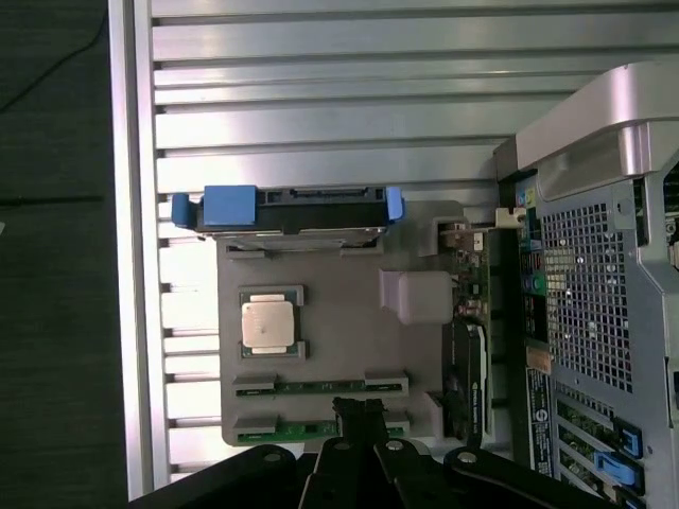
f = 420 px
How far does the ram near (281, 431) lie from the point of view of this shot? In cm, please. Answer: approx. 35 cm
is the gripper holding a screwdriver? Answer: no, it isn't
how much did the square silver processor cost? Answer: can't tell from a photo
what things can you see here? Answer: a grey tray holding a processor, two green memory sticks, a black and blue part and a circuit card, plus a metal computer case, a ridged metal surface and a black gripper.
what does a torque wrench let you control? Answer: how tightly a bolt is turned
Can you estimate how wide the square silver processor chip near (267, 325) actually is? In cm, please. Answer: approx. 4 cm
